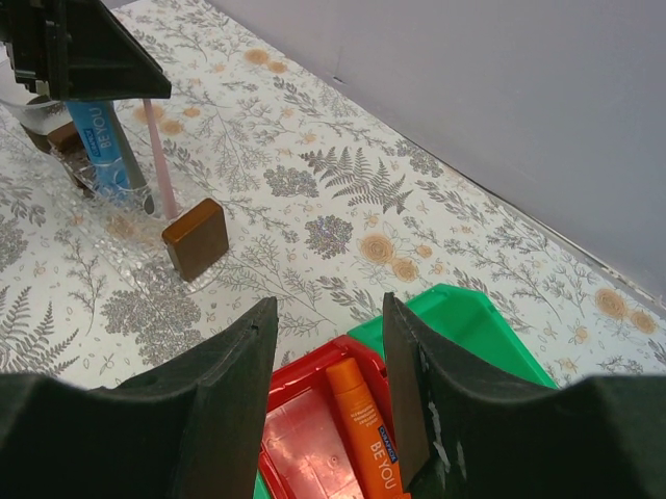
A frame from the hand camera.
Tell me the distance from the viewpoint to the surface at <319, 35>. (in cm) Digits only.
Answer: 61.1
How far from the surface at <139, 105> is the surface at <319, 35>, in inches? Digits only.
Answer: 11.0
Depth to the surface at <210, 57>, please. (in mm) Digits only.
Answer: 630
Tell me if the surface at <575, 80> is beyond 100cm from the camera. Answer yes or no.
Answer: No
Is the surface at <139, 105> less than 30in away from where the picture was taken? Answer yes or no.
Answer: Yes
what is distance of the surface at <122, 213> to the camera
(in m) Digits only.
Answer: 0.462
